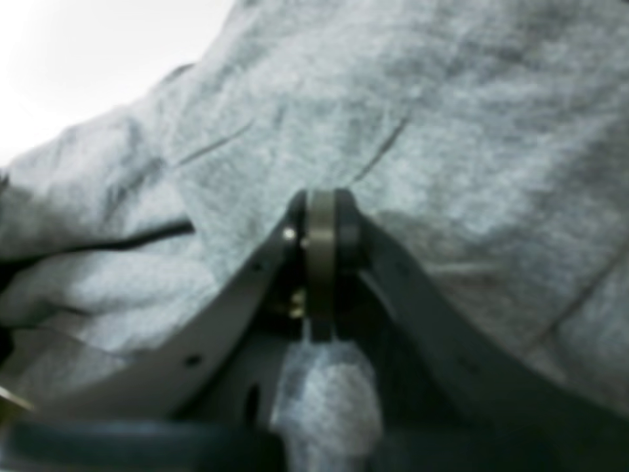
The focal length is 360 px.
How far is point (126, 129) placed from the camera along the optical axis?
0.19 meters

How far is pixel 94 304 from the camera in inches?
7.87

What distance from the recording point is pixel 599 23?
9.2cm

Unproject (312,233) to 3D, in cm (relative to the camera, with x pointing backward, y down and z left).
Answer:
(-9.2, -0.1, 0.0)

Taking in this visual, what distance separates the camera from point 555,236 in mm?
91

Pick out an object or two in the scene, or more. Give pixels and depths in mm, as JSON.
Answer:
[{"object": "t-shirt", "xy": [465, 131], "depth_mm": 107}]

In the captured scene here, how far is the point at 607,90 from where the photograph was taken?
8.8 centimetres

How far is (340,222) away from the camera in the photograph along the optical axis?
0.09 m

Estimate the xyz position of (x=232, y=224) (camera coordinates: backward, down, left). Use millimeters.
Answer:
(-138, -4, 31)

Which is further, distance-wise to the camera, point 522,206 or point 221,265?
point 221,265

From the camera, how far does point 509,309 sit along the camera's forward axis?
0.10 metres

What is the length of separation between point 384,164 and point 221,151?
6.7 centimetres

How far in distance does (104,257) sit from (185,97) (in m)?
0.10

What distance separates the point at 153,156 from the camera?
0.584 feet

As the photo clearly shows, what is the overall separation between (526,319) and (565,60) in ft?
0.23

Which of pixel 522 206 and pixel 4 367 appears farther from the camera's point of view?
pixel 4 367
